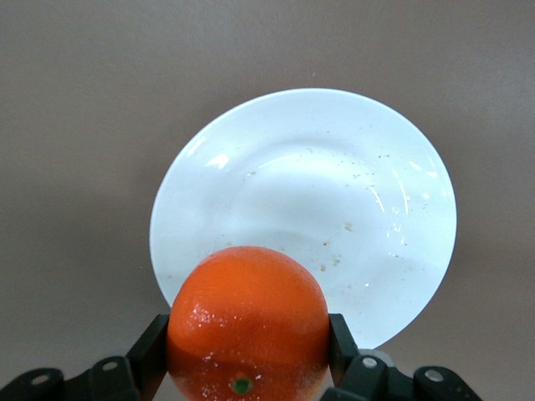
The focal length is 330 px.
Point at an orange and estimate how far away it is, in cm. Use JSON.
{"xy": [247, 332], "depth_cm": 12.8}
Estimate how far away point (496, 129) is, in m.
0.251
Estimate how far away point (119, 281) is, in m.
0.274
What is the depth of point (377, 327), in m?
0.268
